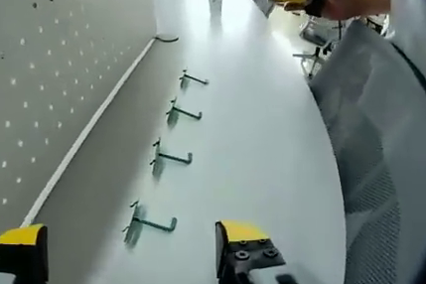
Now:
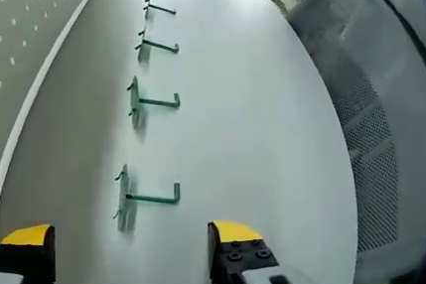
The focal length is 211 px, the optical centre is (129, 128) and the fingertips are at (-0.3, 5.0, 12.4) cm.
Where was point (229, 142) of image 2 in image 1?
[225, 194]
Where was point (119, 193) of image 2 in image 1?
[131, 216]
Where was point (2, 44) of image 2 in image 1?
[45, 93]
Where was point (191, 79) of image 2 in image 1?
[207, 141]
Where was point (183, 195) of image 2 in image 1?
[178, 227]
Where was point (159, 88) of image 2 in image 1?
[177, 148]
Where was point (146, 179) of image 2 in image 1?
[153, 212]
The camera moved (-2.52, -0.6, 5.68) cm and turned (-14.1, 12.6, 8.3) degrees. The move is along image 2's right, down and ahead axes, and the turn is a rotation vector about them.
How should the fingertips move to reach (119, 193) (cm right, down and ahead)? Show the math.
Match in image 1: (131, 216)
Lens distortion: too large to triangulate
Depth by eye ≈ 14.4 cm
Right of the camera ≈ -0.7 cm
Down from the camera ≈ 4.6 cm
From the fingertips = (right, down, depth) - fingertips = (-0.7, 4.6, 14.4) - (-0.3, 5.0, 12.4) = (-0.4, -0.4, 2.0) cm
Between the fingers? no
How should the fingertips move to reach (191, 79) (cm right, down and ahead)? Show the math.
Match in image 1: (207, 141)
Lens distortion: small
Corrected for the turn = (207, 141) rotated by (14.1, -12.6, -8.3) degrees = (156, 81)
Disparity in x = 156 - 191 = -35 px
Pixels from centre = 156 - 129 = 27 px
Depth = (focal length × move right - pixels from centre × move ahead) / disparity = (211 × (-2.52) - 27 × 5.68) / (-35) = (-531.72 - 153.36) / (-35) = -685.08 / (-35) = 19.6 cm
Right of the camera ≈ 6.1 cm
Down from the camera ≈ -4.7 cm
From the fingertips = (right, down, depth) - fingertips = (6.1, -4.7, 19.6) - (-0.3, 5.0, 12.4) = (6.4, -9.7, 7.2) cm
Between the fingers? no
